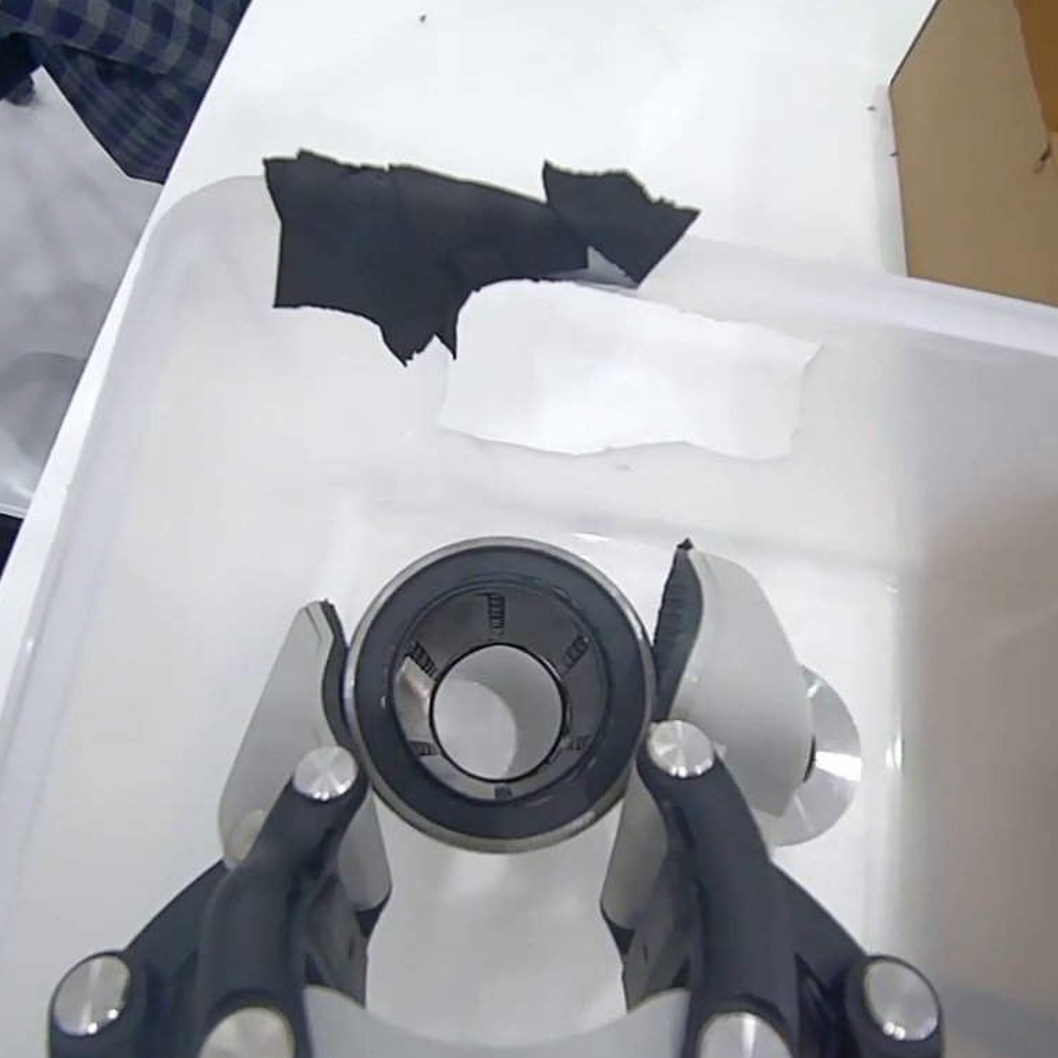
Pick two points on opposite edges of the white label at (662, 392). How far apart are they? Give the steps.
Actual size ~ 7.1 cm
Edges: (460, 348), (795, 422)
Size in pixels = sqrt((795 - 460)**2 + (422 - 348)**2) = 343 px
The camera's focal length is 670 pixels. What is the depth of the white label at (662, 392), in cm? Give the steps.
Distance = focal length * actual size / size in pixels = 670 * 7.1 / 343 = 13.9 cm
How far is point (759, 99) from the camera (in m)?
0.240
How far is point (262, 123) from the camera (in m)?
0.229
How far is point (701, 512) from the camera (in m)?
0.185
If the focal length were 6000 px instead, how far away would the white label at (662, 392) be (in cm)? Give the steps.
Distance = focal length * actual size / size in pixels = 6000 * 7.1 / 343 = 124.2 cm
